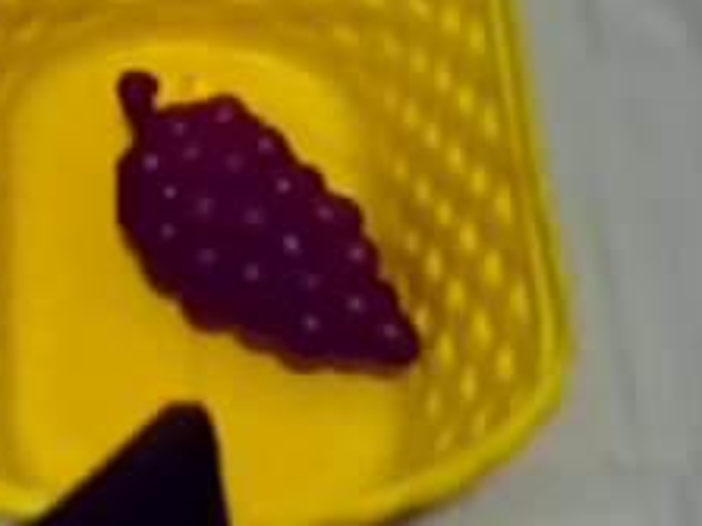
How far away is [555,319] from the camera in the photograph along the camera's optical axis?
12.26 inches

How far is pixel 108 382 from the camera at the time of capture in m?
0.392

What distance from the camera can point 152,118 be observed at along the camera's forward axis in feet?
1.325

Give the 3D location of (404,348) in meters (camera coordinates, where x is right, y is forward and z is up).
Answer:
(0.017, 0.381, -0.026)

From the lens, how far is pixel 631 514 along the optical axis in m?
0.395

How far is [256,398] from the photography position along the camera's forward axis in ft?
1.300

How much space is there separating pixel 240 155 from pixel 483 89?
8.2 centimetres

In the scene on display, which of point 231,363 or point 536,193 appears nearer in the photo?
point 536,193

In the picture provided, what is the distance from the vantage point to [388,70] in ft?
1.306

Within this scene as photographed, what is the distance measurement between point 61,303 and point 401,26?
14.4 centimetres

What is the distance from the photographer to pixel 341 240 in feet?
1.248

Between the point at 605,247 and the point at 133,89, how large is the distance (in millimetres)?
176

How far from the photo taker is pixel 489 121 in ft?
1.152

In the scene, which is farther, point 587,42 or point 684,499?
point 587,42

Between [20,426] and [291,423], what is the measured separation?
8.7 cm

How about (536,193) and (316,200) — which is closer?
(536,193)

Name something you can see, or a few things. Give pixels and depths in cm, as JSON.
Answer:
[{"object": "yellow basket", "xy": [524, 171], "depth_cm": 33.1}]

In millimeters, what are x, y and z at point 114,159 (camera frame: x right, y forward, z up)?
(-81, 412, 34)
